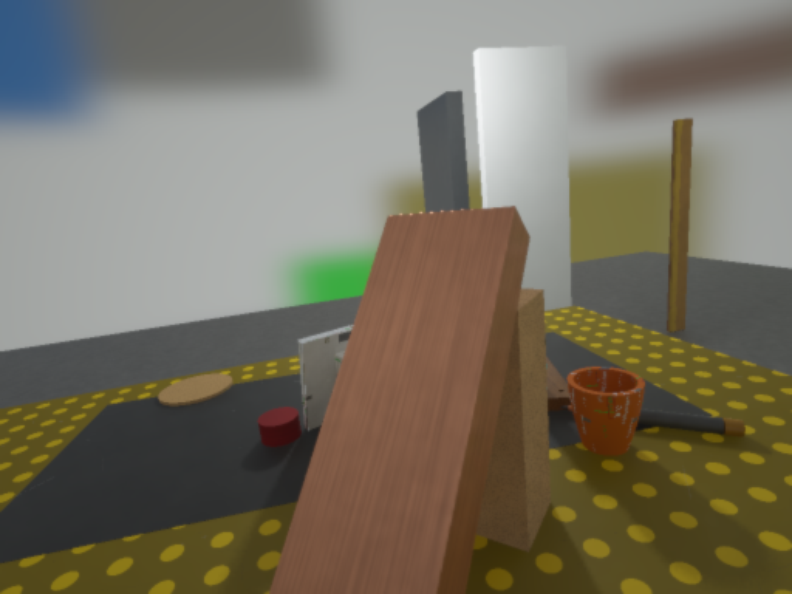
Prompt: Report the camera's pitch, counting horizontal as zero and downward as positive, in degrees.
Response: 13

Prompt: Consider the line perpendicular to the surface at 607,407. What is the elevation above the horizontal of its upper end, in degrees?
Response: 7

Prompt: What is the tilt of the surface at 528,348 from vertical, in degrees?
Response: 0

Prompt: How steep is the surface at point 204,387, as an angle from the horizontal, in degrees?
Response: 1

